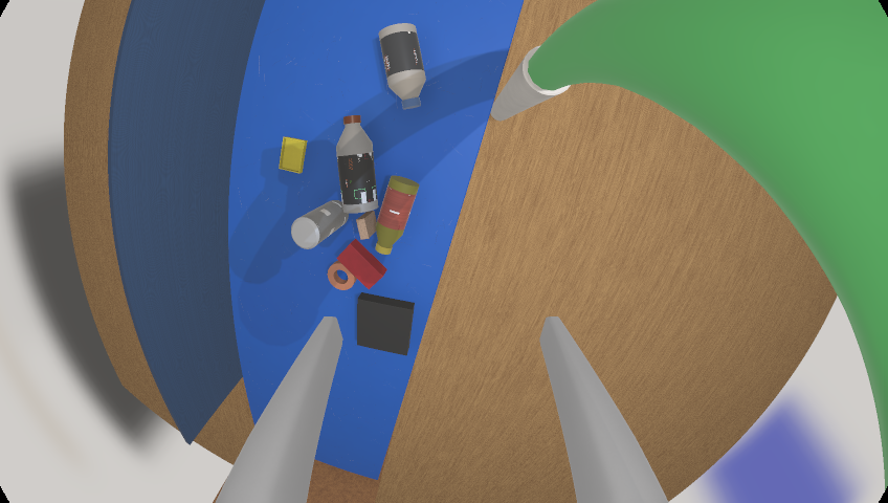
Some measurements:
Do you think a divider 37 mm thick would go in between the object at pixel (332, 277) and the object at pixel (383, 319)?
nope

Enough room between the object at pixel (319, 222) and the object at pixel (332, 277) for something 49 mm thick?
yep

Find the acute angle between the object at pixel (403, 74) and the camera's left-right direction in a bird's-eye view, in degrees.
about 80 deg

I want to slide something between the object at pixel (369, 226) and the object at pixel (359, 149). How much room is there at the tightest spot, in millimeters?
about 11 mm

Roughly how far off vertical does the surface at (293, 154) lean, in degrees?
about 90 deg

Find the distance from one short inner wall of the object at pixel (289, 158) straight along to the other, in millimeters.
about 60 mm

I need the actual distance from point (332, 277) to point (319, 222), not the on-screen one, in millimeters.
about 178 mm

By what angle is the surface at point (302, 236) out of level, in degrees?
about 0 deg

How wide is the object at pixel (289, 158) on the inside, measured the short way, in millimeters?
about 47 mm

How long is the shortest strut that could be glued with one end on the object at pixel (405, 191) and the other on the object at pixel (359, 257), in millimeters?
about 29 mm

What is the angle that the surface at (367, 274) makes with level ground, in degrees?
about 0 deg

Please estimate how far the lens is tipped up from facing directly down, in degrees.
about 22 deg

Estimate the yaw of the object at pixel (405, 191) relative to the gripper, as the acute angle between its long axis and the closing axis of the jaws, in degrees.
about 70 deg

